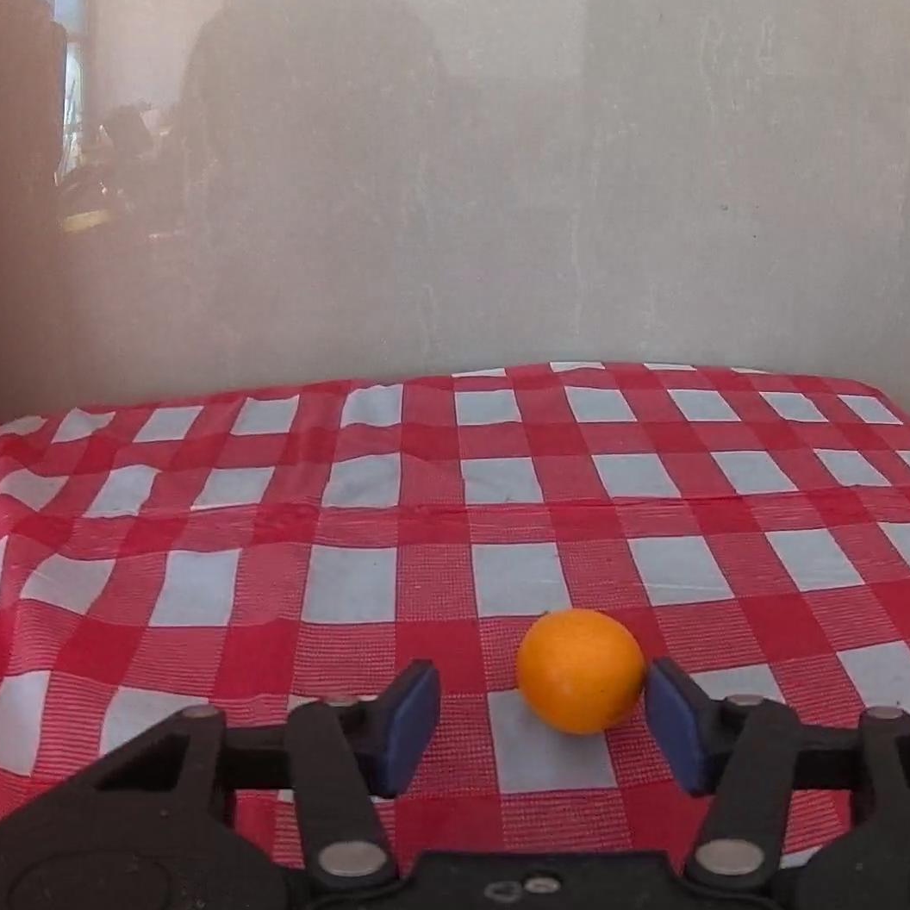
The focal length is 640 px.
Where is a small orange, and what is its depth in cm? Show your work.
Location: (581, 667)
Opposite edges: (580, 608), (580, 733)
Span in pixels = 733 - 608 = 125 px
Physical span ≈ 2.7 cm
Distance = focal length × physical span / span in pixels = 640 × 2.7 / 125 = 13.8 cm
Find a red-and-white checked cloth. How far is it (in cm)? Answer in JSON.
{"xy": [92, 574], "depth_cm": 18.0}
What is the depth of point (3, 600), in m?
0.163
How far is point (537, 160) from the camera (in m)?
0.293
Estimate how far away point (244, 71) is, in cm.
23.5
